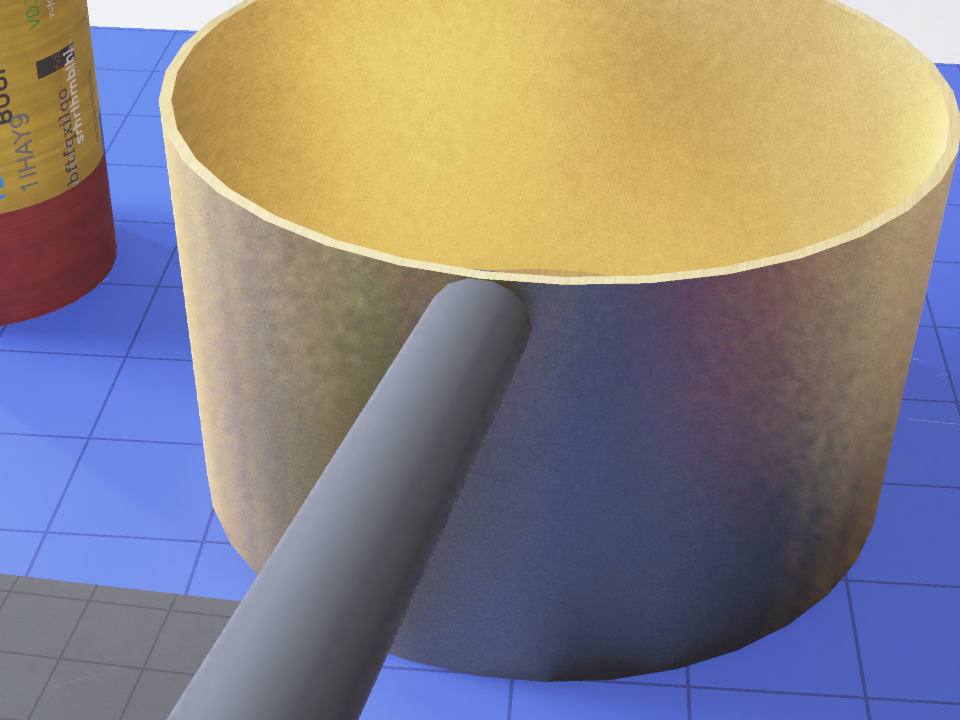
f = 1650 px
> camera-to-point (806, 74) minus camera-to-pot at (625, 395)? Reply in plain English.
Measured from the camera, point (806, 74) sits behind the pot at (625, 395) by 5.1 in.
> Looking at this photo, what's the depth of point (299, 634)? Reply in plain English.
The depth of point (299, 634) is 8.4 in.
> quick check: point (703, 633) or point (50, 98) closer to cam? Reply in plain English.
The nearer to the camera, of point (703, 633) and point (50, 98), is point (703, 633).
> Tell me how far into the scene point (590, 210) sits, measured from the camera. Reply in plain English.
From the viewpoint of this photo, point (590, 210) is 21.5 in away.
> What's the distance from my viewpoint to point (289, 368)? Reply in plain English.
Measured from the camera, point (289, 368) is 14.8 in away.
